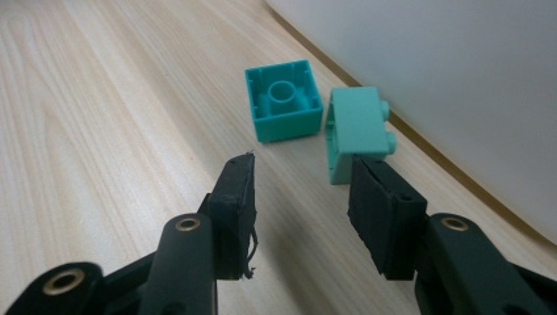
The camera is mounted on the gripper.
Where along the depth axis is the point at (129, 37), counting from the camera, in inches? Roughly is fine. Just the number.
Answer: 7
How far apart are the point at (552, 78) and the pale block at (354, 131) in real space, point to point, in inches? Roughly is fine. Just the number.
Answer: 2
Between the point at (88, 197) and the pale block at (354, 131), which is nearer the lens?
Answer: pale block at (354, 131)
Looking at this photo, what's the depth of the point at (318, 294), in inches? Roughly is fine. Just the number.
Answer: 4
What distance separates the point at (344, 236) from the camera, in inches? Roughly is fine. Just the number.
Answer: 5
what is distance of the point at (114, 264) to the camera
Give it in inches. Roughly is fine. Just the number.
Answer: 5
